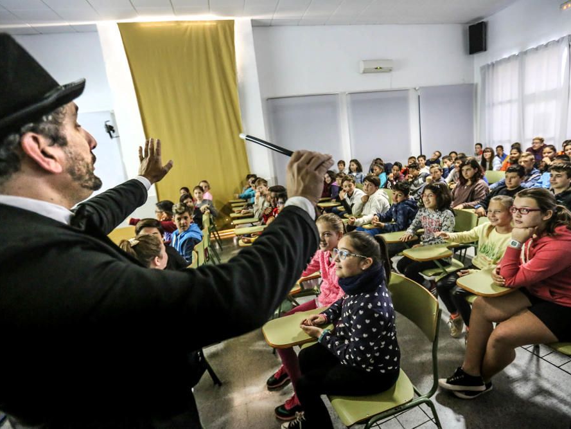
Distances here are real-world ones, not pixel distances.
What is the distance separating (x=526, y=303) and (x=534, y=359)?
59cm

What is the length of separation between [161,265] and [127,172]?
5.31 meters

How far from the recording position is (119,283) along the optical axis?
470mm

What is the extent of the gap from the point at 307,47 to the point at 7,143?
286 inches

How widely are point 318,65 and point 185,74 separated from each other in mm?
2802

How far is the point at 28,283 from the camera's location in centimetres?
45

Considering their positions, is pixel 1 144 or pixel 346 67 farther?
pixel 346 67

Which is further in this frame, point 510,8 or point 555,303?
point 510,8

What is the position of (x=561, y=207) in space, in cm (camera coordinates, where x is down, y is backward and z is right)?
(-4, -157, 141)

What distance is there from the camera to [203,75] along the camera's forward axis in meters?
6.32

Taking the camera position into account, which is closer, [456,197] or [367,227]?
[367,227]

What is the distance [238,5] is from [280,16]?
94 centimetres

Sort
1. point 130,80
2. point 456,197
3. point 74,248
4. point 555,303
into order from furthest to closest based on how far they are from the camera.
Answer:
point 130,80 → point 456,197 → point 555,303 → point 74,248

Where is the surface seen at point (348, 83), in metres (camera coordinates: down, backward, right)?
(-2.97, -7.14, 1.44)

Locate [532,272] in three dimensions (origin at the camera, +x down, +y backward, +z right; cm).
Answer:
(29, -153, 122)

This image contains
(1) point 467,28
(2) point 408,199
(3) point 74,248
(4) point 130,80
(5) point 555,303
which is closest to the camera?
(3) point 74,248

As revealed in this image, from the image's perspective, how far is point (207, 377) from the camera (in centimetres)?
229

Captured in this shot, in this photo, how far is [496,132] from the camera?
7.34 meters

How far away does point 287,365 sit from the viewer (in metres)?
1.74

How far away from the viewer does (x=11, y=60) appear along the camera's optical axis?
530mm

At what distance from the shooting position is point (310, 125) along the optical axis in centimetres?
721

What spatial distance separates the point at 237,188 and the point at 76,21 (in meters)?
3.96

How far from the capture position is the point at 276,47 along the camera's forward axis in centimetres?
670
